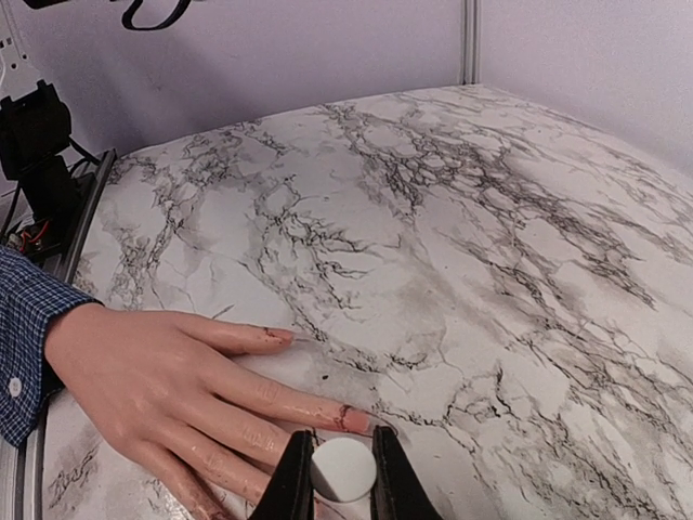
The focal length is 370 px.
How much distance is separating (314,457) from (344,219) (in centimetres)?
23.5

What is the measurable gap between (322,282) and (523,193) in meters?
0.211

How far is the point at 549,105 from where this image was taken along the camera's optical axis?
0.561 metres

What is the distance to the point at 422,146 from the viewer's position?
41.1cm

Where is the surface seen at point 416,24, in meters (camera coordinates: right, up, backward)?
(0.157, 0.465, -0.634)

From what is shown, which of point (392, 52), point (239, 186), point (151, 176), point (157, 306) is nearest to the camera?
point (157, 306)

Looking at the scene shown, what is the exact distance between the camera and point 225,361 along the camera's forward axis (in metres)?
0.164

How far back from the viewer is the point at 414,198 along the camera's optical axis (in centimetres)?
31.6

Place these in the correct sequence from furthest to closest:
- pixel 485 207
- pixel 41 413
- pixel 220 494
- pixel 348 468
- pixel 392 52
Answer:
pixel 392 52 → pixel 485 207 → pixel 41 413 → pixel 220 494 → pixel 348 468

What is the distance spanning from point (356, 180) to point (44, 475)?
339 mm

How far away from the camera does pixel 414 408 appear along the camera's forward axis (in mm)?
164

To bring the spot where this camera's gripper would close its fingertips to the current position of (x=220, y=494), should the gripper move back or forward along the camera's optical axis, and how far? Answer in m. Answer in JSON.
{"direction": "forward", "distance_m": 0.041}

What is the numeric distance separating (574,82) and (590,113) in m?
0.062

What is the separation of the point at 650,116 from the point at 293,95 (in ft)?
1.964

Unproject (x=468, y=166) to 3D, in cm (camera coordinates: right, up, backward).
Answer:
(13.6, 9.5, -36.4)

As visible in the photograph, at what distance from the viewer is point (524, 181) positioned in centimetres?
33.4

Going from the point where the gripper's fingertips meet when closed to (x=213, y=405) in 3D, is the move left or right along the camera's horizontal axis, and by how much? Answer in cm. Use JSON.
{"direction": "left", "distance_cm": 5.4}

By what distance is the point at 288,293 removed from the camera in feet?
0.772

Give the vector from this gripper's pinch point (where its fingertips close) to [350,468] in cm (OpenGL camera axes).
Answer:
(0.2, 0.4, 1.9)

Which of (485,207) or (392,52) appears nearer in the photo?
(485,207)

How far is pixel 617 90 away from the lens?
1.409ft

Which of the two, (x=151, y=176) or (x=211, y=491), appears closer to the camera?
(x=211, y=491)

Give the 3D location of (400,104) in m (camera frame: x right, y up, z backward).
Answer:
(0.099, 0.243, -0.554)

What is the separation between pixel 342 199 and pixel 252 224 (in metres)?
0.081

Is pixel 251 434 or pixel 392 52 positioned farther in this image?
pixel 392 52

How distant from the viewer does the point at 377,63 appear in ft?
2.140

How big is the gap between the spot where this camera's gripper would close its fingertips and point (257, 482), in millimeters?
58
